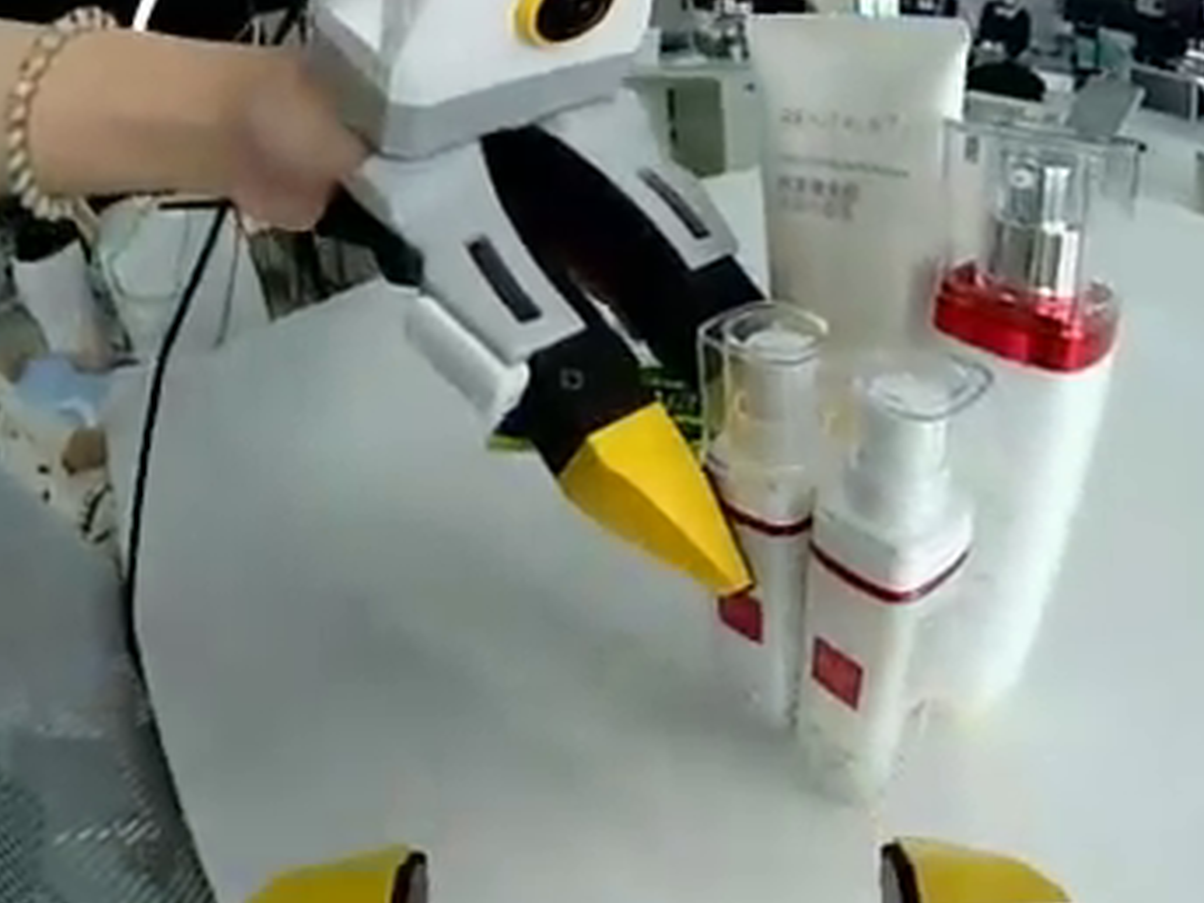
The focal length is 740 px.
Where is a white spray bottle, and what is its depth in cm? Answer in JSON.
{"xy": [894, 526], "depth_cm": 13.5}
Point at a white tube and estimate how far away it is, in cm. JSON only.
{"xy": [862, 92], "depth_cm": 14.5}
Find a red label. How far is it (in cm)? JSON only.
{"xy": [841, 677], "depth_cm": 16.2}
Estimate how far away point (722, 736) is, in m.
0.21
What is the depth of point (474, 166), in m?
0.16
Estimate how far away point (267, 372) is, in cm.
49.2
